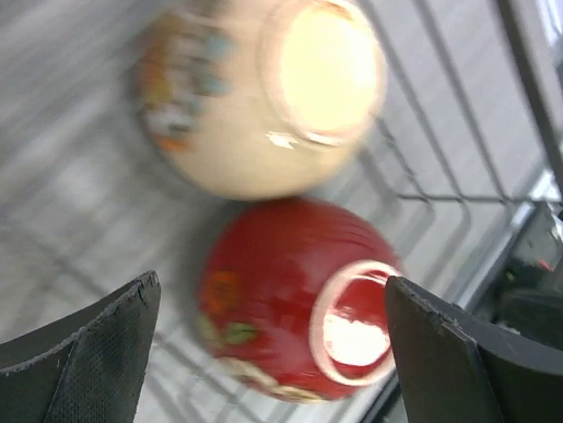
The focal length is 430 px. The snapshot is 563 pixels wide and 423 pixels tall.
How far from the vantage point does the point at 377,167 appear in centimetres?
31.5

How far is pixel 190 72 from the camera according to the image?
0.168 meters

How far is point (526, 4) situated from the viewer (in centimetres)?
40.2

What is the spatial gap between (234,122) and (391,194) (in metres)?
0.189

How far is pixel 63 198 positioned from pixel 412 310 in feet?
0.548

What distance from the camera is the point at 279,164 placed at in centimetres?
18.5

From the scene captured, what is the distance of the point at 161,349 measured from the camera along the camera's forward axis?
235mm

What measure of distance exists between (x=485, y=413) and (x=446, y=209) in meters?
0.308

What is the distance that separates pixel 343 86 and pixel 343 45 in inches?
0.65

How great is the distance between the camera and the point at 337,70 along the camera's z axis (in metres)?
0.181

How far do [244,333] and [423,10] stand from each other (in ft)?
0.902

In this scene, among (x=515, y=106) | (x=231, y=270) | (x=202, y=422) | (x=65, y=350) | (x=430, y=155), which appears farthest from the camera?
(x=515, y=106)

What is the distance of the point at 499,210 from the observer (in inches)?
16.11

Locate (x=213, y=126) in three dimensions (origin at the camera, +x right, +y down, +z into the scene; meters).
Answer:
(-0.027, -0.033, 0.171)

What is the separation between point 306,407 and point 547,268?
297 mm

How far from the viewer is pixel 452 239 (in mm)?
373

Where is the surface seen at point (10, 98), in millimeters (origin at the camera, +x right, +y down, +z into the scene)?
(-118, -49, 188)

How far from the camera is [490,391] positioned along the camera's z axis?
74mm

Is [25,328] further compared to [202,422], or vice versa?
[202,422]

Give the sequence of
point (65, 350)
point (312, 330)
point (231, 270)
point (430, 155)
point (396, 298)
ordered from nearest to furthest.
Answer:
point (65, 350) < point (396, 298) < point (312, 330) < point (231, 270) < point (430, 155)

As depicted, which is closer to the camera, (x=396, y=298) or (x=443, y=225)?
(x=396, y=298)

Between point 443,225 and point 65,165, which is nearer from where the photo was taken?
point 65,165

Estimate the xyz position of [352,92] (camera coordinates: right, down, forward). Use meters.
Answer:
(0.031, -0.051, 0.187)
